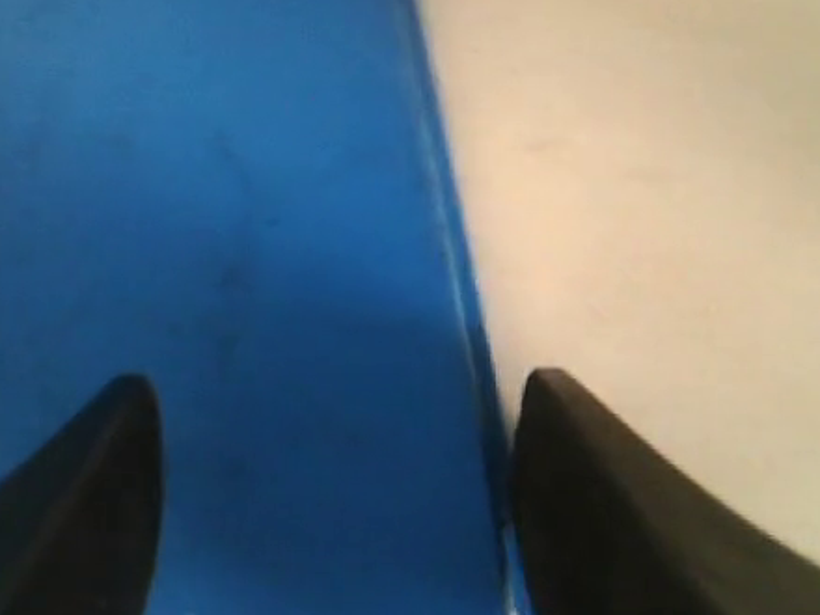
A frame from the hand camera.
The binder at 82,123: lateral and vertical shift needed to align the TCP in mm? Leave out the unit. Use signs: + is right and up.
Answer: (-42, +30)
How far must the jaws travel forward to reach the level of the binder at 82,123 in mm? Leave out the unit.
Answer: 48
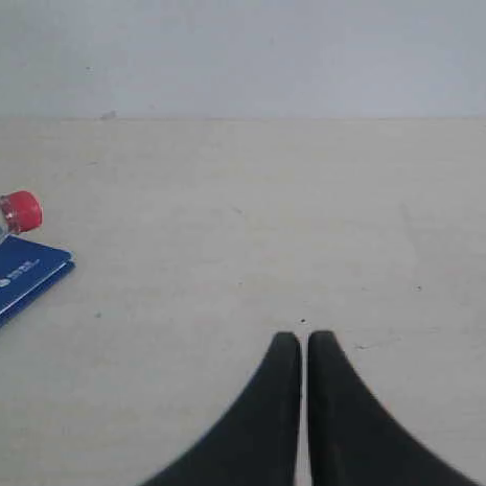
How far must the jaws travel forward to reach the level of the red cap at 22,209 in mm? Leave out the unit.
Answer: 294
